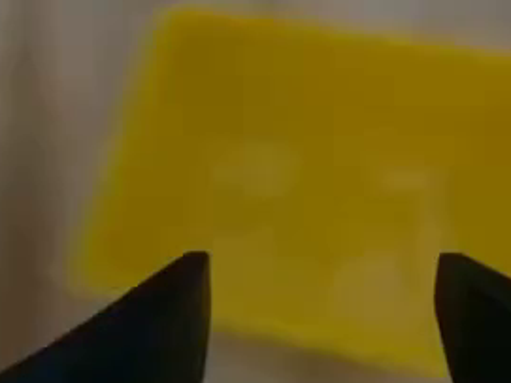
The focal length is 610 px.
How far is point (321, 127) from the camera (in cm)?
28.9
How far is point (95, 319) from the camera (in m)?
0.077
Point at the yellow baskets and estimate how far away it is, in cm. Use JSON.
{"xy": [330, 174], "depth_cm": 28.8}
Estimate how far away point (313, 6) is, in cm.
32.9
